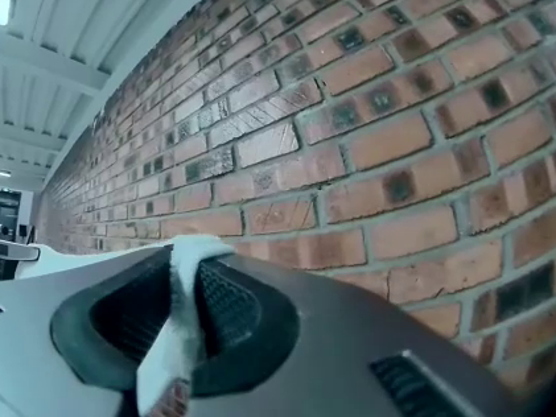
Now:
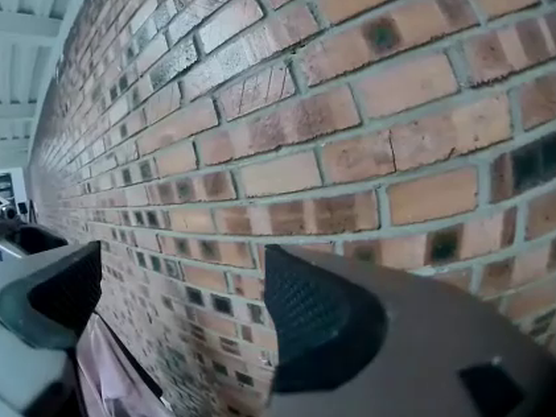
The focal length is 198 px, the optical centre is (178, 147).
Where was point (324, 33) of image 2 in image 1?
[349, 177]
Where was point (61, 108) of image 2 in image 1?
[90, 159]
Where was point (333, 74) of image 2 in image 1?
[350, 217]
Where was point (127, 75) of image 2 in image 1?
[163, 158]
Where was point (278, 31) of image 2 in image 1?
[309, 166]
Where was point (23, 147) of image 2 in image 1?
[41, 174]
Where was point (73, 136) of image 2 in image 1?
[96, 190]
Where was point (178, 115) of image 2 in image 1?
[206, 214]
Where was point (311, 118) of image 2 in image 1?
[324, 251]
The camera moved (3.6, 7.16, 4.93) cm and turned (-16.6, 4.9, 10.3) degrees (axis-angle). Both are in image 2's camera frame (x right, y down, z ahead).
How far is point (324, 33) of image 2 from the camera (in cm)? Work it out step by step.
In image 1: (349, 177)
Lens distortion: too large to triangulate
Estimated depth ~ 19.0 cm
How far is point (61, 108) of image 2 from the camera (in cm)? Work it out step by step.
In image 1: (90, 159)
Lens distortion: too large to triangulate
Estimated depth ~ 103.1 cm
